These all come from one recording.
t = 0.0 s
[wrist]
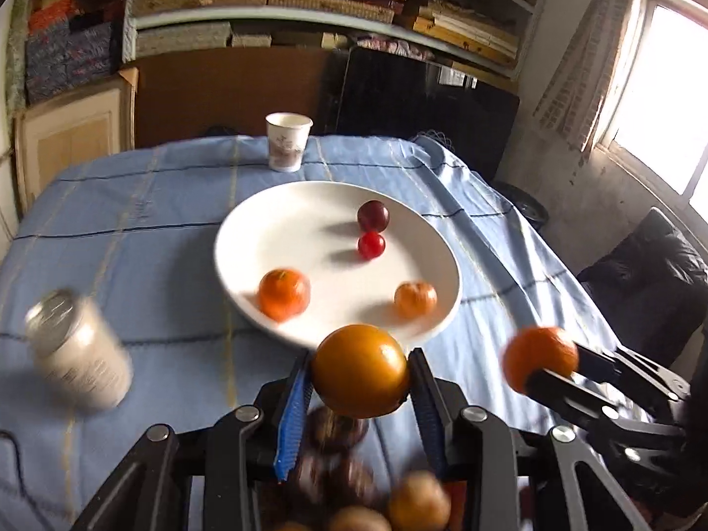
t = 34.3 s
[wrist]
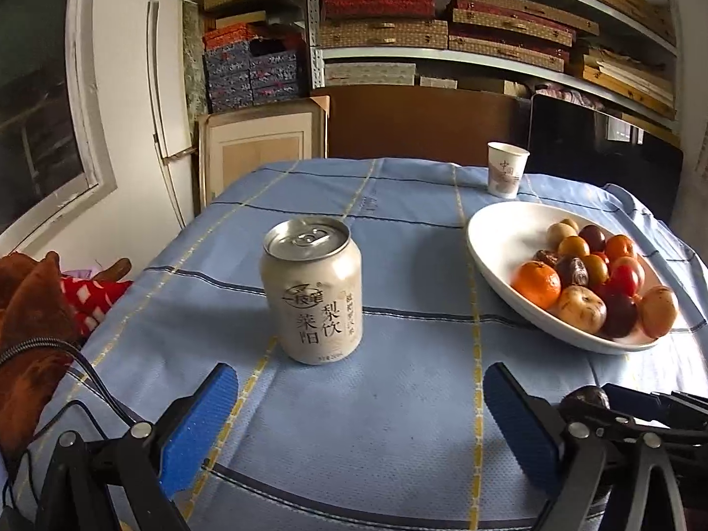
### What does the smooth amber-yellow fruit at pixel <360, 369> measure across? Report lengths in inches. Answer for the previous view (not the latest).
1.4 inches

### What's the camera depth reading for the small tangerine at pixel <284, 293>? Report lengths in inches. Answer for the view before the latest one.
9.4 inches

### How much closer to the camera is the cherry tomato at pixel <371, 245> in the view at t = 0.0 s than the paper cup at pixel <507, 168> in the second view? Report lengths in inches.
3.7 inches

